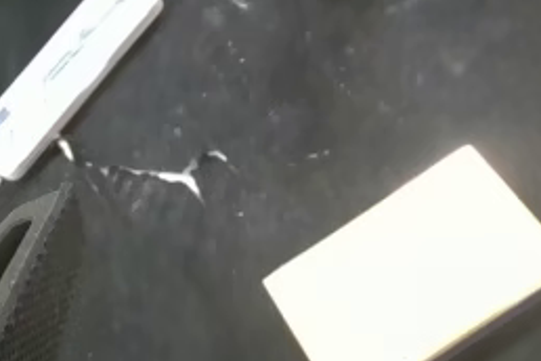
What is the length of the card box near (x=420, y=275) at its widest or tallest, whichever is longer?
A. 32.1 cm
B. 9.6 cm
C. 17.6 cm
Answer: B
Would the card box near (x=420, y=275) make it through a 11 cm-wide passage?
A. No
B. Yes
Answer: B
